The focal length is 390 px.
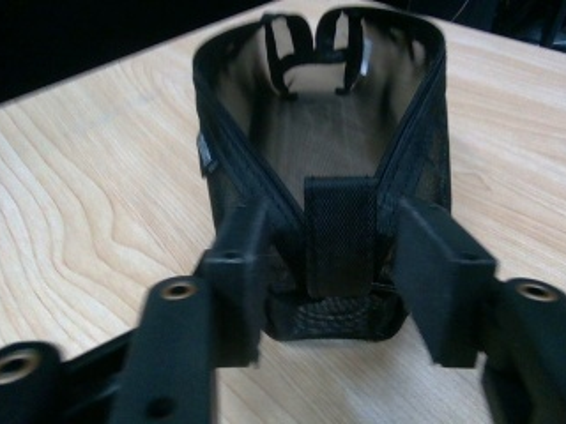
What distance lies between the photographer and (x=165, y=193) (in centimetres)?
22.4

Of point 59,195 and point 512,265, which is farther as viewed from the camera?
point 59,195

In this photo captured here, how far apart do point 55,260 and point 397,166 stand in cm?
17.5

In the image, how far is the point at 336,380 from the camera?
0.471 feet

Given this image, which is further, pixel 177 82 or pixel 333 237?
pixel 177 82

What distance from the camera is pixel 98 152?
256mm

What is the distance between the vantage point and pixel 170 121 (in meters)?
0.277

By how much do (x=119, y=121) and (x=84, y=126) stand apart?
0.082 ft

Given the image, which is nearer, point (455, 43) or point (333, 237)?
point (333, 237)

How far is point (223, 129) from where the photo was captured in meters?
0.123

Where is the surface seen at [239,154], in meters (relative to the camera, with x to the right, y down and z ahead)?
(-0.013, -0.017, 0.114)

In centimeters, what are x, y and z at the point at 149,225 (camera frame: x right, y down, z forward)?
(-7.1, 0.7, 20.7)

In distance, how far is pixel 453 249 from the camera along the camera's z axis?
2.86 inches

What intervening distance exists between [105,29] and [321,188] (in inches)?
17.64

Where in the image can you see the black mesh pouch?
[328,133]

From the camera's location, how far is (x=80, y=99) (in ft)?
1.011

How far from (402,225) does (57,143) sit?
258 millimetres

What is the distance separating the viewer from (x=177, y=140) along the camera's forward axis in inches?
10.20
